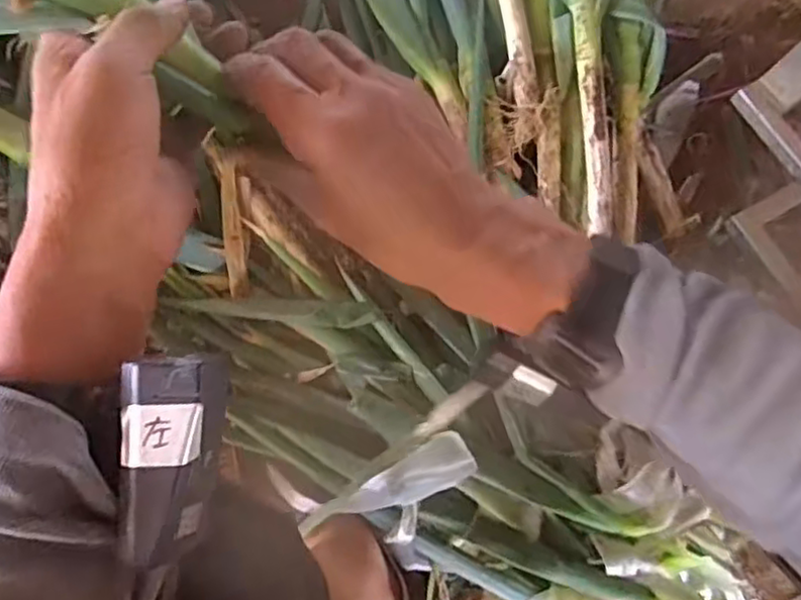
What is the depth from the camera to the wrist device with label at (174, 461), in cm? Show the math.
Edge pixels: (174, 356), (174, 561)
Actual size across the line of sight ~ 7.3 cm
Size in pixels = 561 - 356 = 205 px
Focal length ~ 670 px
Distance from the camera = focal length * actual size / size in pixels = 670 * 7.3 / 205 = 23.9 cm
